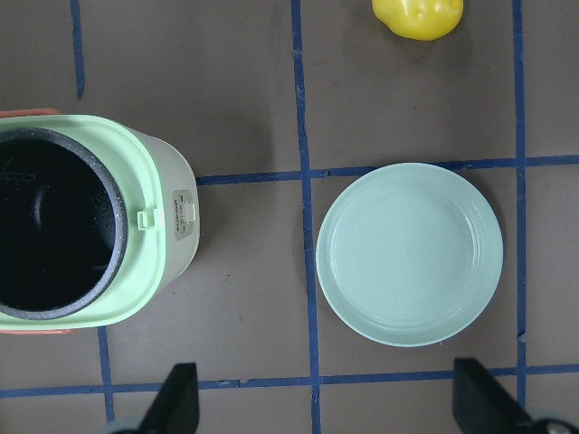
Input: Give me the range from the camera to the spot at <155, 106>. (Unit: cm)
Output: 47.1 cm
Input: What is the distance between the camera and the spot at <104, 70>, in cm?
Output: 46.9 cm
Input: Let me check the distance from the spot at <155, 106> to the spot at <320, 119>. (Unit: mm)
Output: 187 mm
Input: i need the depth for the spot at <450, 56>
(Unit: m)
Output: 0.461 m
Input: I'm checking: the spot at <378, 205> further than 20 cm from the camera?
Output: Yes
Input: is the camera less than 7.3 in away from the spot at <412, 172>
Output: No
